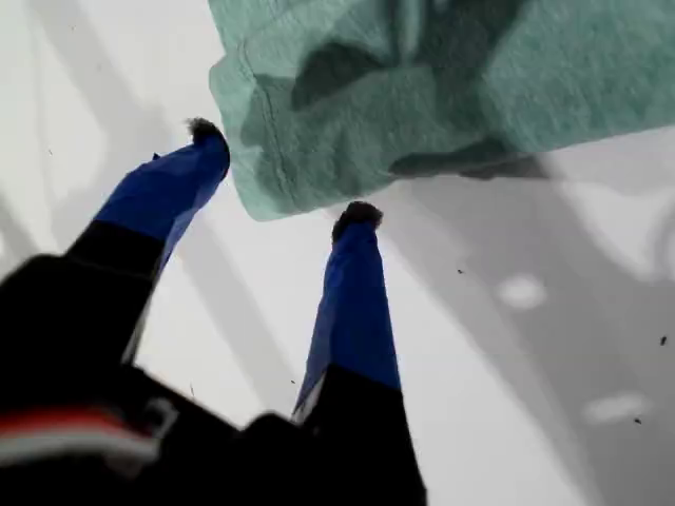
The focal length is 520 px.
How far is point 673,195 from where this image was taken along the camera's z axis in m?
0.129

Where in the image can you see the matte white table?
[507, 369]

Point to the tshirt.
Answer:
(443,95)

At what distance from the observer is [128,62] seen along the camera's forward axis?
197 millimetres
